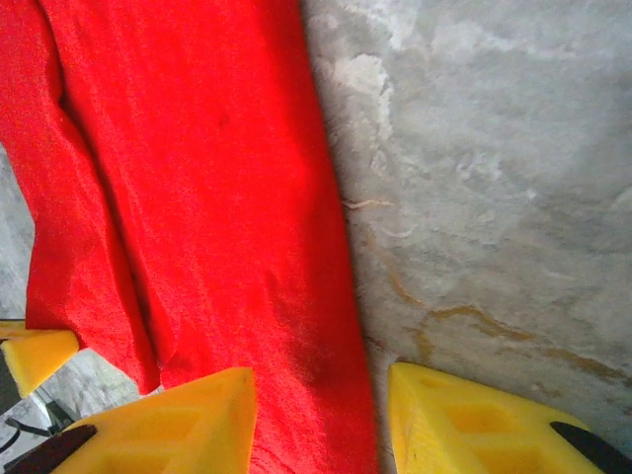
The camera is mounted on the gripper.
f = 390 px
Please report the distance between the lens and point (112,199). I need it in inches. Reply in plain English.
The z-distance from the camera to point (112,199) is 6.6 inches.
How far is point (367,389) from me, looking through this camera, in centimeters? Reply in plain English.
From where the picture was taken, point (367,389) is about 9.8 centimeters away.
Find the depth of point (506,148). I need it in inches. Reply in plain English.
Point (506,148) has a depth from the camera of 2.4 inches.
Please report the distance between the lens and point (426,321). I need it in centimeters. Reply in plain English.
The distance from the camera to point (426,321) is 8.2 centimeters.
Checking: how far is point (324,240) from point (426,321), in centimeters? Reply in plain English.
The estimated distance from point (426,321) to point (324,240) is 2.9 centimeters.
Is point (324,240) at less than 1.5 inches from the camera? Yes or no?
no
